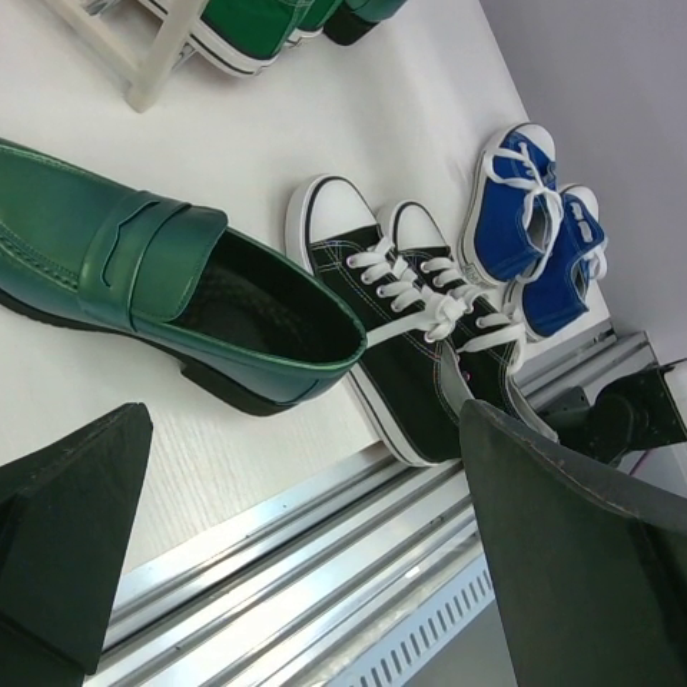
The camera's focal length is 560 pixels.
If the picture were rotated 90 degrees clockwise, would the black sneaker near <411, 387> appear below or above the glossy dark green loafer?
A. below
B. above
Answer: A
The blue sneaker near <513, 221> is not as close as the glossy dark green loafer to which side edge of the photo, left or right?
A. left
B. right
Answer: A
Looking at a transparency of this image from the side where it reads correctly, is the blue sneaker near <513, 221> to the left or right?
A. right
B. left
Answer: A
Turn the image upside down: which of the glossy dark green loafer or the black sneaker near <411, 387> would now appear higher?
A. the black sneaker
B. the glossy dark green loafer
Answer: A
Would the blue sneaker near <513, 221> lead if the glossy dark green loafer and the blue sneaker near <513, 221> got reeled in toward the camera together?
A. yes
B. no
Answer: B
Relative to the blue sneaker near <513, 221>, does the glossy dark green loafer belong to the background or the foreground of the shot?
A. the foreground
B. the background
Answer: A
